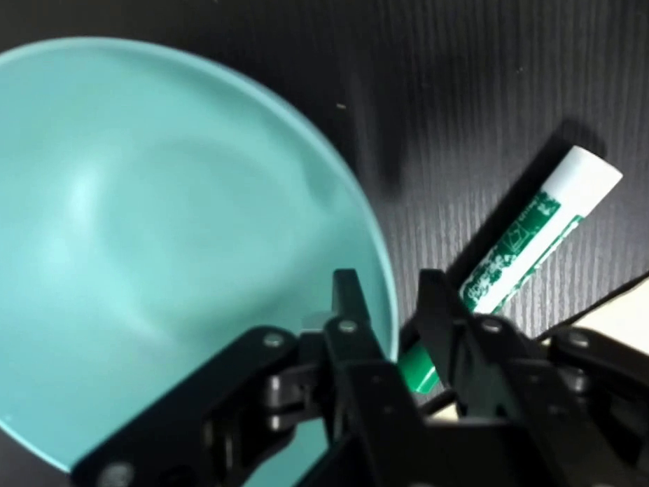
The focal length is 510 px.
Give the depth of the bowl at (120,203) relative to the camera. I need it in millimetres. 201 millimetres
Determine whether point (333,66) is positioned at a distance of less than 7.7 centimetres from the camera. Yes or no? no
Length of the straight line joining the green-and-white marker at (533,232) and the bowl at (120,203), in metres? 0.158 metres
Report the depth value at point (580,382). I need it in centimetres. 11.9 centimetres
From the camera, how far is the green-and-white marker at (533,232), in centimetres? 19.2 centimetres
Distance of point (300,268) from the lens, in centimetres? 20.1 centimetres
